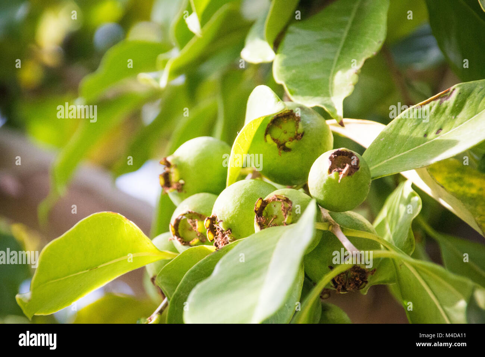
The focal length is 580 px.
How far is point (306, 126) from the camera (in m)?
0.230
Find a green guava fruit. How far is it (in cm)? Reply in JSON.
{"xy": [291, 143], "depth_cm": 22.9}
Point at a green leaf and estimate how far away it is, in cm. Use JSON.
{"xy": [86, 261], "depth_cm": 23.2}
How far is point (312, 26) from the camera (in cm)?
28.1
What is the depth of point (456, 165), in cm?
26.2
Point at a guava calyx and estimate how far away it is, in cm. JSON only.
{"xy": [284, 130], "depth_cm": 22.8}
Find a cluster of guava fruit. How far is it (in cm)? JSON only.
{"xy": [261, 195], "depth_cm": 21.7}
